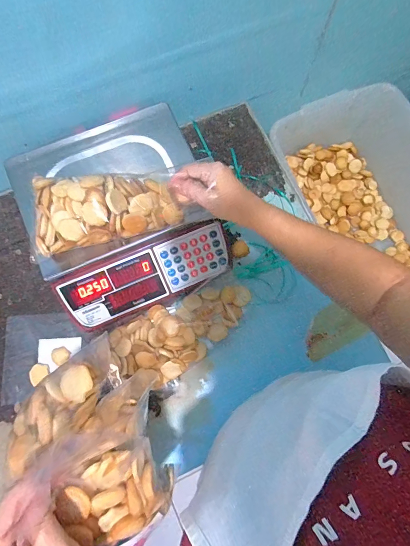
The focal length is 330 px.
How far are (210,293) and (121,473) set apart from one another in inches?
13.00

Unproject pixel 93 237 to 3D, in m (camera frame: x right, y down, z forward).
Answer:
(-0.161, -0.051, 0.477)

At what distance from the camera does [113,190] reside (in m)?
0.476

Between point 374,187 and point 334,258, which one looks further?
point 374,187

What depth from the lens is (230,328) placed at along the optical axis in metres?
0.585

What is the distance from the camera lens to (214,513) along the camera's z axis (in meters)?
0.270

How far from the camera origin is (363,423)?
0.228m

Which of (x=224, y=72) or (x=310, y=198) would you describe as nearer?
(x=224, y=72)

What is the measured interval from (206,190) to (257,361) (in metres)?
0.313

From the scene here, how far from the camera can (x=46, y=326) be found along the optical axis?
0.601 metres

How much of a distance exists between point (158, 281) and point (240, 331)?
0.170 m

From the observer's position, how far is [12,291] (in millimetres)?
609

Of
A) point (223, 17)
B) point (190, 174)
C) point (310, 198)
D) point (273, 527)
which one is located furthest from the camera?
point (310, 198)

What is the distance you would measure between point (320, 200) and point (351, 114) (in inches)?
9.11

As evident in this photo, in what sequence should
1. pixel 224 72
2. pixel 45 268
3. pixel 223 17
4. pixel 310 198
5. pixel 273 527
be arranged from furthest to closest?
1. pixel 310 198
2. pixel 224 72
3. pixel 223 17
4. pixel 45 268
5. pixel 273 527

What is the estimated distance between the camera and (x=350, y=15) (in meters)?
0.724

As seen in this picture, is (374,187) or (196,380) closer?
(196,380)

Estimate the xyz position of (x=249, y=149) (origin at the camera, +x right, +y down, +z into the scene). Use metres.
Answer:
(0.092, -0.254, 0.678)

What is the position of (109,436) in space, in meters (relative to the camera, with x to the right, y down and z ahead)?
(-0.094, 0.162, 0.327)

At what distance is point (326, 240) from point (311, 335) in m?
0.241

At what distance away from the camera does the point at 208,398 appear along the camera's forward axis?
1.874 ft

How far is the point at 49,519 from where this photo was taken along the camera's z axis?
25.1cm

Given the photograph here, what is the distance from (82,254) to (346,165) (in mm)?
749
